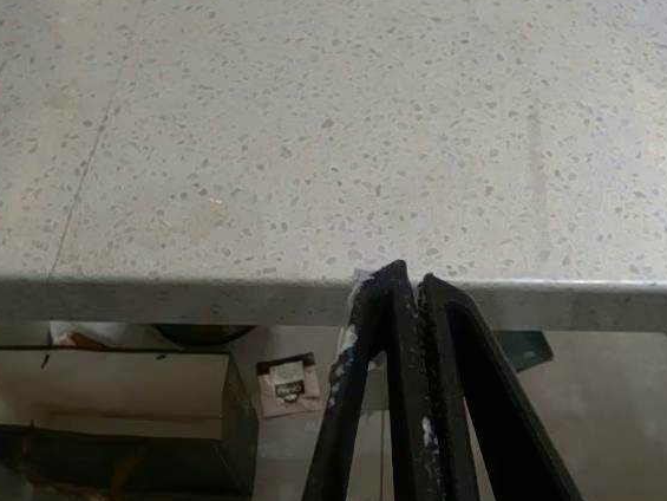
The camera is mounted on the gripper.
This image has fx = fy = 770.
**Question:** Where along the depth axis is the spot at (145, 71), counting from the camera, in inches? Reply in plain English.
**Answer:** In camera coordinates, the spot at (145, 71) has a depth of 14.1 in.

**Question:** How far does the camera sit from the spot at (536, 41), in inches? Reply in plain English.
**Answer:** The distance from the camera to the spot at (536, 41) is 13.9 in.

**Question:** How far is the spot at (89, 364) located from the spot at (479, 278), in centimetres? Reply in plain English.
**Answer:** Measured point to point, the spot at (89, 364) and the spot at (479, 278) are 76.9 cm apart.

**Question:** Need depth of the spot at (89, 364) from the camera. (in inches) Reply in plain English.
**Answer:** The spot at (89, 364) is at a depth of 37.7 in.

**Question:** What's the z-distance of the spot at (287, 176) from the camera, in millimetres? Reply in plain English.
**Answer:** From the lens, the spot at (287, 176) is about 323 mm away.

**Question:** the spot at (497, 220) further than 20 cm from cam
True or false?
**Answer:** True

